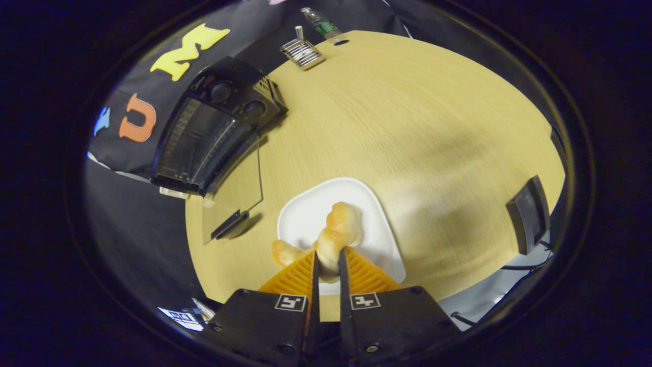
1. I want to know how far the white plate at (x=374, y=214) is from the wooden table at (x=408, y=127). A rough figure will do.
Just about 0.12 m.
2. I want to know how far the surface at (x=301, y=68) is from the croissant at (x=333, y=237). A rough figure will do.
Just about 0.43 m.
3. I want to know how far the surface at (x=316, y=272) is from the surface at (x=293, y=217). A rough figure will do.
Just about 0.11 m.
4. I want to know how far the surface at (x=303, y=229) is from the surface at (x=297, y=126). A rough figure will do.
Just about 0.18 m.
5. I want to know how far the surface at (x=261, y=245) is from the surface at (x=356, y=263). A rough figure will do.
Just about 0.17 m.
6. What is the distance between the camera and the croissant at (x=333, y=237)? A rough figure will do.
0.13 m.
